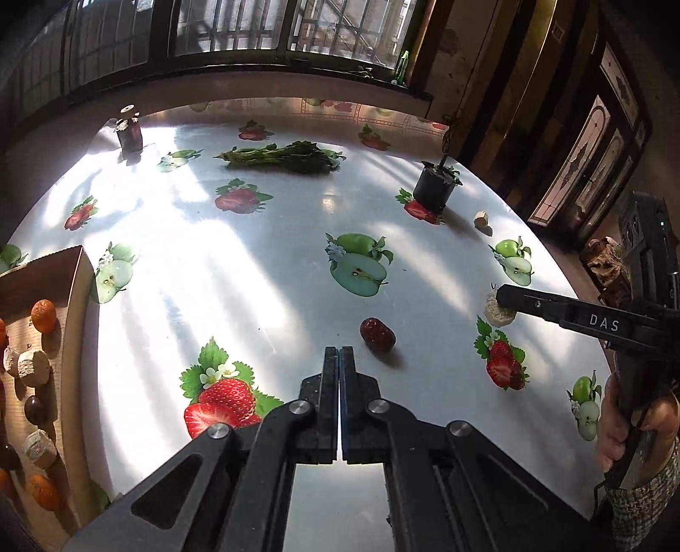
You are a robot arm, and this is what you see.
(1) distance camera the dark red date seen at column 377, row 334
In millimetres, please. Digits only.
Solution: 207
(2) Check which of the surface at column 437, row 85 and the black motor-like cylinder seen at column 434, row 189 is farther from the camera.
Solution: surface at column 437, row 85
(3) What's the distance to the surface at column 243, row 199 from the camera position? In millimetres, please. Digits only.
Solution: 305
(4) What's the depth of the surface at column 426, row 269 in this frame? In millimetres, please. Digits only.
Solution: 291
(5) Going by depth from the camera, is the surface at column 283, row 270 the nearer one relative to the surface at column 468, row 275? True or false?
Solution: True.
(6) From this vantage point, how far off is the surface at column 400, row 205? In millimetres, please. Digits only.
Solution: 372
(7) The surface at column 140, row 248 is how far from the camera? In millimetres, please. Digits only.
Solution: 223
